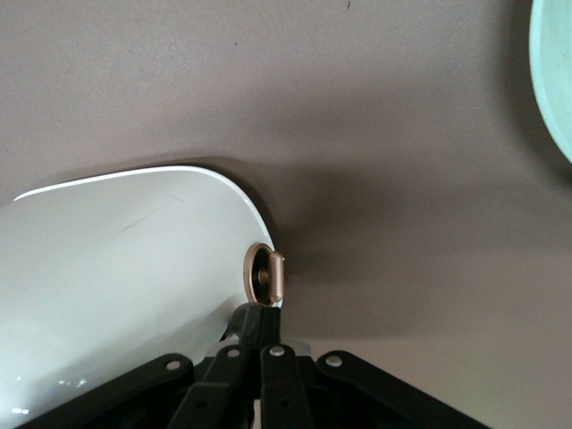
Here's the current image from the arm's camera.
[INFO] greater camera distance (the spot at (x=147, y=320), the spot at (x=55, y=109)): The spot at (x=55, y=109)
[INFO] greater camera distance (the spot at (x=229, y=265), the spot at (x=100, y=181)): The spot at (x=100, y=181)
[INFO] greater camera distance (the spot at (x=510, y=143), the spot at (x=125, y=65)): The spot at (x=125, y=65)
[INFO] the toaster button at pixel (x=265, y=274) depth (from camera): 8 inches
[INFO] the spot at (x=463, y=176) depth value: 7 inches
